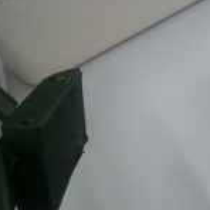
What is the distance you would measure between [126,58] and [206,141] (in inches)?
4.26

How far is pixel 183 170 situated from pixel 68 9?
0.14m

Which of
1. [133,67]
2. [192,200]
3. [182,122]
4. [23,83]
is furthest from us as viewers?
[23,83]

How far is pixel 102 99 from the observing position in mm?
259

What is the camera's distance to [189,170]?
0.20 m

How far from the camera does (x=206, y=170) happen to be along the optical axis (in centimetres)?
19.5

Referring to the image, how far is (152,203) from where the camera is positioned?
0.647 ft

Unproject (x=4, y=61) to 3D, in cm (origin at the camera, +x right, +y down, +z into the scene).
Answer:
(-7.7, -3.5, 25.9)

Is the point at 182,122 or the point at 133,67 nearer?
the point at 182,122

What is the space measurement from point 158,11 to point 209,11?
49 mm

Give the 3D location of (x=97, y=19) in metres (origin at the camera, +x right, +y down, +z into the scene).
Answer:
(-0.005, -0.070, 0.252)

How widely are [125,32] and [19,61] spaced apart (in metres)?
0.09

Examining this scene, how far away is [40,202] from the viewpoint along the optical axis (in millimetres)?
83

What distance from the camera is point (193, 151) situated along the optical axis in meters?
0.21

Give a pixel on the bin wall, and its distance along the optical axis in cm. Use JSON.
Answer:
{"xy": [111, 4], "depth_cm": 24.7}

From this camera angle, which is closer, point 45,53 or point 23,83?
point 45,53

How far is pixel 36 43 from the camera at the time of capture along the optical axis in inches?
9.68

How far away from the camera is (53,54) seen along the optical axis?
0.858ft
